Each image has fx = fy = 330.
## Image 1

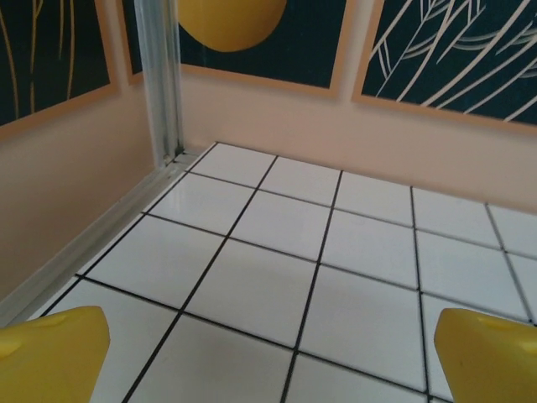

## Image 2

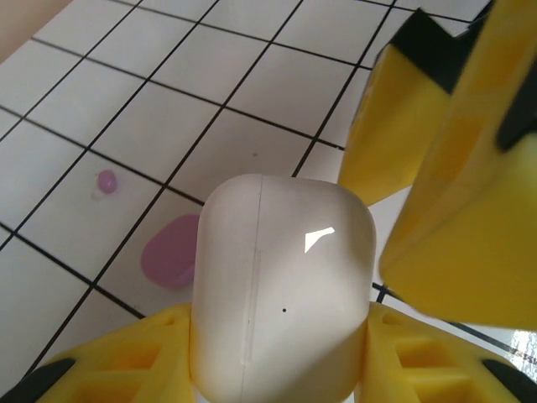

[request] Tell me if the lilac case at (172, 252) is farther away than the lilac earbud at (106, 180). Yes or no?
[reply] No.
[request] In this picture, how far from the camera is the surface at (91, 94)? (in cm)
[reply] 36.1 centimetres.
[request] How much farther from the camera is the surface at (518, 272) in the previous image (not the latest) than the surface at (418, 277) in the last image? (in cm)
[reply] 29.2 centimetres.
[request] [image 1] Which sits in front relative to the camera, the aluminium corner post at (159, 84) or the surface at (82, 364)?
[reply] The surface at (82, 364).
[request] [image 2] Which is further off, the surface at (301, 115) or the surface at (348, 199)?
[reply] The surface at (301, 115).
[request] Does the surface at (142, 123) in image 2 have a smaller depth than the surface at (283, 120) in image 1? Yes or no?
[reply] Yes.
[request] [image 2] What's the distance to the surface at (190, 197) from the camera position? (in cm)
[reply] 28.8 centimetres.
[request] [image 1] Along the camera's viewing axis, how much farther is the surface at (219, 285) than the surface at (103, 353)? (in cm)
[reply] 21.3 centimetres.
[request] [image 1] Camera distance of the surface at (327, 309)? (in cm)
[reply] 29.2 centimetres.
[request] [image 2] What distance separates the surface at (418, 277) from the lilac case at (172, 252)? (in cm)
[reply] 20.8 centimetres.
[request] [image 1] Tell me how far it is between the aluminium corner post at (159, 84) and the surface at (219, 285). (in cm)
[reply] 31.8 centimetres.
